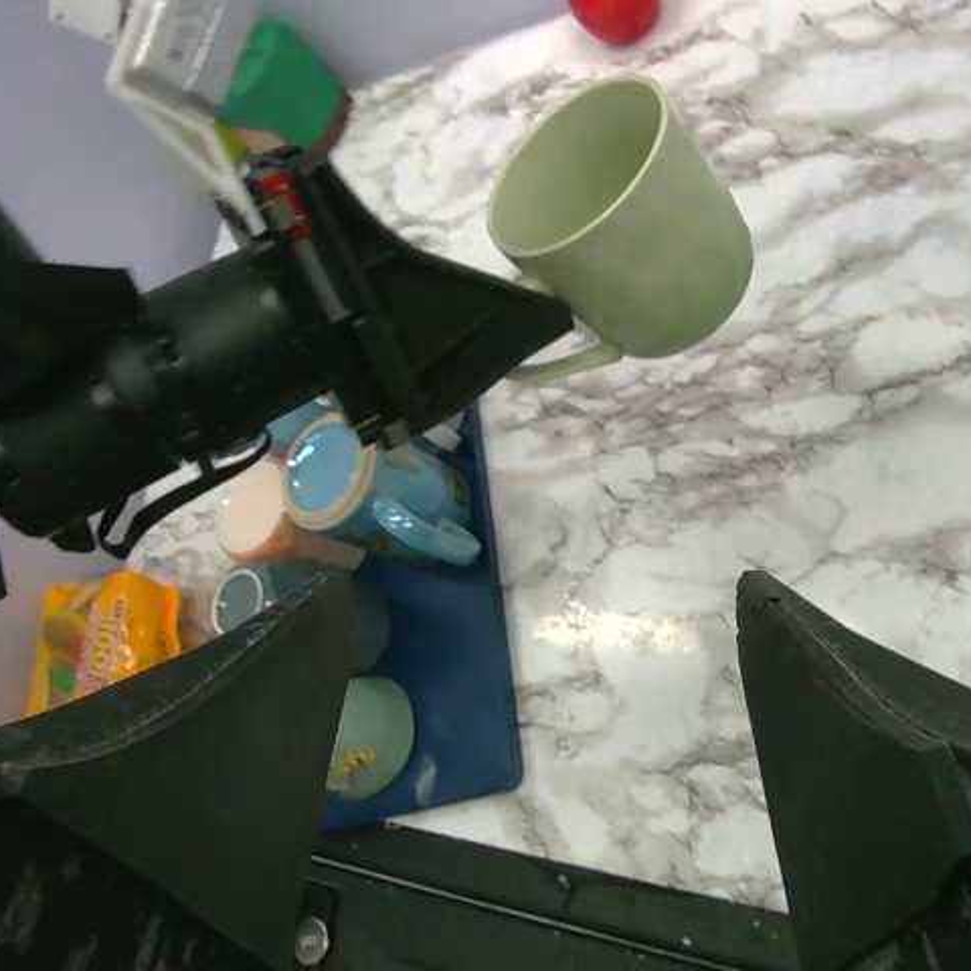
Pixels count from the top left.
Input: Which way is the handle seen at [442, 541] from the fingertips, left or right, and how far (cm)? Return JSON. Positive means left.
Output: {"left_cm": 8.1}
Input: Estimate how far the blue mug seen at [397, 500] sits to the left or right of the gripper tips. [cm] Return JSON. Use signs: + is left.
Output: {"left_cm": 11.1}
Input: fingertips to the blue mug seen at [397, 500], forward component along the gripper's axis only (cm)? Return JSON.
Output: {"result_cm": 25.5}
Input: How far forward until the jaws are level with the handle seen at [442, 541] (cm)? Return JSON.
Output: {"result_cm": 23.3}
